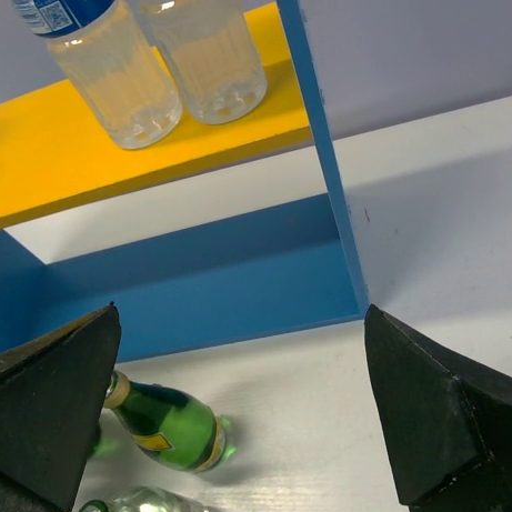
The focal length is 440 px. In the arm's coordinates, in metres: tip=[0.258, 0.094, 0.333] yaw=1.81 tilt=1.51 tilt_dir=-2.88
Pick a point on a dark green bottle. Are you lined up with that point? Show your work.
Dark green bottle: pixel (178, 432)
Spot straight below the gripper: (369, 482)
Offset right in the image: about -0.148 m
Offset up in the image: about 0.031 m
Image right, in the arm's axes = (cos(yaw), sin(yaw)) = (cos(1.81), sin(1.81)) = (-0.237, 0.972)
Image up, in the arm's axes = (-sin(yaw), cos(yaw)) = (-0.972, -0.237)
Move = offset right * image right + offset up * image up = -0.148 * (-0.237, 0.972) + 0.031 * (-0.972, -0.237) = (0.005, -0.151) m
New position = tip + move = (0.258, 0.094) + (0.005, -0.151) = (0.263, -0.057) m
Length of the move = sqrt(0.005^2 + (-0.151)^2) = 0.151 m
Lined up (within 0.02 m)? 0.151 >= 0.02, so no
